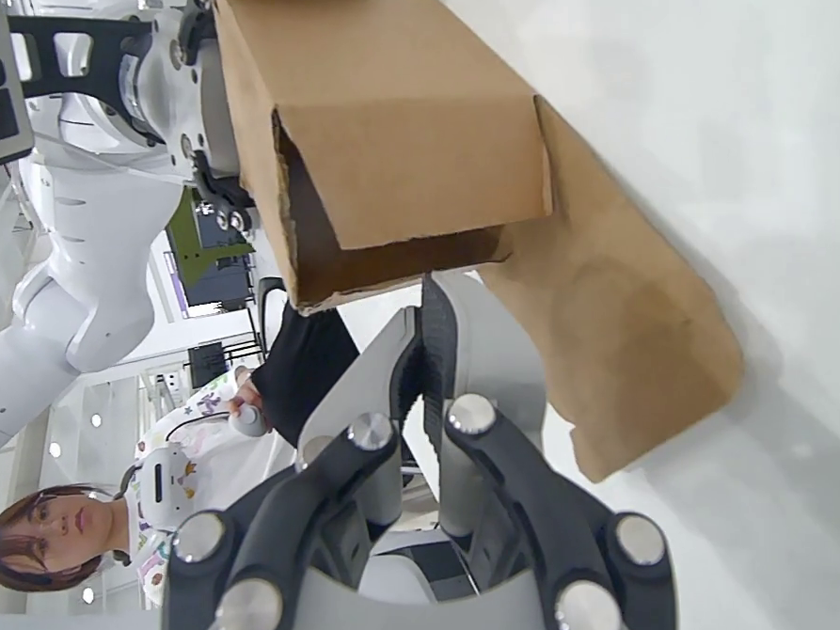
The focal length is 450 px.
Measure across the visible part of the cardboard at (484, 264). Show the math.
Actual size ≈ 18.8 cm
Endpoints: (217, 12), (669, 438)
Size in pixels = √((669 − 217)² + (438 − 12)²) = 621 px
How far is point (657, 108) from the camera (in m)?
0.102
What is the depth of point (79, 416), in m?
4.059
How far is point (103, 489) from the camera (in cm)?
81.5
